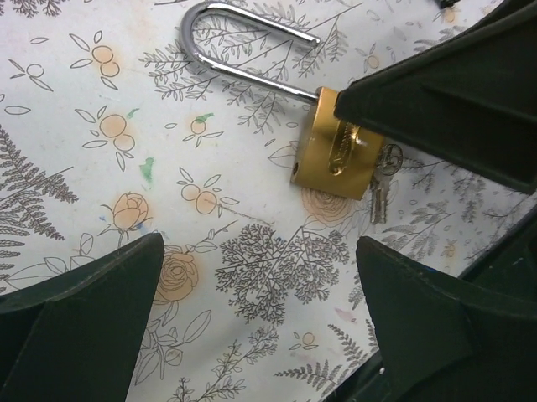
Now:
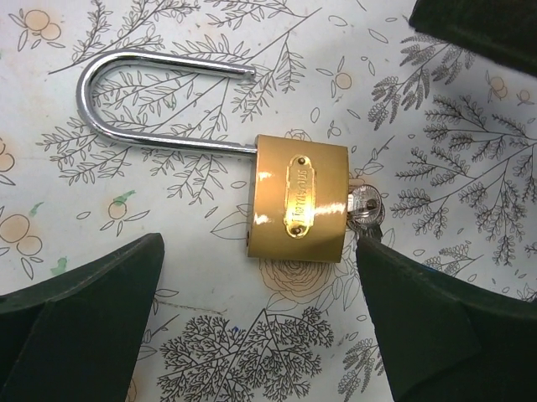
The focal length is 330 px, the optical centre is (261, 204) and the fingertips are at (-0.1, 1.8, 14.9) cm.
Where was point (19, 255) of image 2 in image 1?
[115, 149]
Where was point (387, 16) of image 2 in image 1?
[407, 20]
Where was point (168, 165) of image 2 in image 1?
[241, 98]
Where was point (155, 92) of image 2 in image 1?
[237, 39]
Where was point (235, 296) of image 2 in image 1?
[281, 212]
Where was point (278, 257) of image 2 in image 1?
[317, 188]
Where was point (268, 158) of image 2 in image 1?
[325, 108]
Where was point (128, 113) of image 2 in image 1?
[214, 50]
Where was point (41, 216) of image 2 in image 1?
[136, 120]
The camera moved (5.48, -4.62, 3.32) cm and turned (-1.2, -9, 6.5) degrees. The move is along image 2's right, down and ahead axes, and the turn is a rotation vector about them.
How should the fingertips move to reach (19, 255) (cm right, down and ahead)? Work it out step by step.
In image 1: (115, 149)
Lens distortion: small
With the camera's turn undone = (115, 149) rotated by (1.2, 9, -6.5) degrees = (168, 158)
Shift in x = 168 - 19 = 149 px
Pixels from centre = 168 - 261 = -93 px
Depth = (focal length * move right - pixels from centre * move ahead) / shift = (330 * 5.48 - (-93) * 3.32) / 149 = (1808.4 - (-308.76)) / 149 = 2117.16 / 149 = 14.2 cm
Right of the camera ~ -10.6 cm
Down from the camera ~ 2.3 cm
From the fingertips = (right, down, depth) - fingertips = (-10.6, 2.3, 14.2) - (-0.1, 1.8, 14.9) = (-10.5, 0.5, -0.7) cm
Is that point where the fingertips would close? no
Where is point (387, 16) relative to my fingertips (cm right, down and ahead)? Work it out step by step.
In image 1: (407, 20)
Lens distortion: small
With the camera's turn undone = (407, 20) rotated by (1.2, 9, -6.5) degrees = (451, -25)
Shift in x = 451 - 387 = 64 px
Pixels from centre = 451 - 261 = 190 px
Depth = (focal length * move right - pixels from centre * move ahead) / shift = (330 * 5.48 - 190 * 3.32) / 64 = (1808.4 - 630.8) / 64 = 1177.6 / 64 = 18.4 cm
Right of the camera = (x - centre x) * depth / focal length = (387 - 261) * 18.4 / 330 = 7.0 cm
Down from the camera = (y - centre y) * depth / focal length = (16 - 204) * 18.4 / 330 = -10.5 cm
From the fingertips = (right, down, depth) - fingertips = (7.0, -10.5, 18.4) - (-0.1, 1.8, 14.9) = (7.1, -12.3, 3.5) cm
Is that point where the fingertips would close? no
